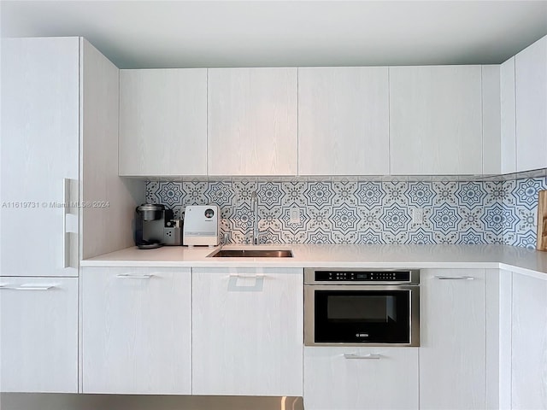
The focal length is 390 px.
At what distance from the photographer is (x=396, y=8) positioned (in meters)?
1.94

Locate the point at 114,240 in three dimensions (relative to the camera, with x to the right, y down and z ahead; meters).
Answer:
(-0.99, 0.22, 2.41)

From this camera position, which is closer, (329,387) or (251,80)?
(329,387)

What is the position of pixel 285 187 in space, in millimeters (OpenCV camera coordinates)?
(91, -129, 2838)

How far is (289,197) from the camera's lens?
9.30 ft

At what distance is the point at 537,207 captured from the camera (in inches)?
96.3

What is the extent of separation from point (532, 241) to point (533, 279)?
3.05 feet

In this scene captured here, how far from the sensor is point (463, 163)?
7.83 feet

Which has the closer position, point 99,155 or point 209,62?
point 99,155

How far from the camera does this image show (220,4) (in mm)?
1916

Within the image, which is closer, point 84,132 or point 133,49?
point 84,132

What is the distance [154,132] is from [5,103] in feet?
2.55

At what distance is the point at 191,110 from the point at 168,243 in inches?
36.6

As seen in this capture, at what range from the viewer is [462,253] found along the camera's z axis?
232 cm

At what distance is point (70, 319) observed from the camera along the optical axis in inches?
79.6

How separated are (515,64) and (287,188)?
62.4 inches

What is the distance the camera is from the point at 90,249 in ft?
6.90

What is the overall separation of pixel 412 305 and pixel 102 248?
5.72ft

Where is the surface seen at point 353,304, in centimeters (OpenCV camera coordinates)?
(42, 52, 202)

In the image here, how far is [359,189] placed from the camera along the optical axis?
9.25 ft

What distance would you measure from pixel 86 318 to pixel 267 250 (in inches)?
46.0
